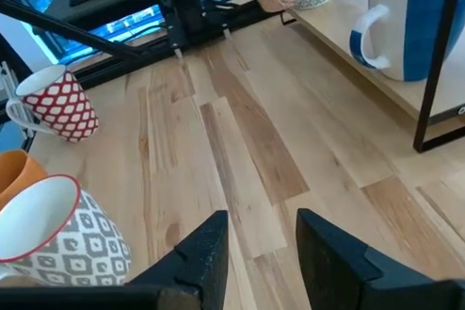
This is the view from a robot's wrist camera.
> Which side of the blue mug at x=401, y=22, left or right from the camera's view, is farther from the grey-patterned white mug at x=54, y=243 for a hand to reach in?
right
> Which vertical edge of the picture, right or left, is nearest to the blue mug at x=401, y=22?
right
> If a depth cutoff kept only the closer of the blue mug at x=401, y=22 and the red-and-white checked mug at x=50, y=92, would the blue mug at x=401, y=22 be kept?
yes
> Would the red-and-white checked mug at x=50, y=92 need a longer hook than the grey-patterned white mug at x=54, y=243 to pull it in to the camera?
yes
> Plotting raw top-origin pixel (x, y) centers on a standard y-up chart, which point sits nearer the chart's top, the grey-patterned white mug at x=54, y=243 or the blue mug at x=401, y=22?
the grey-patterned white mug
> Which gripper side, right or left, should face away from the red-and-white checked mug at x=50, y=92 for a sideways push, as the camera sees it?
right
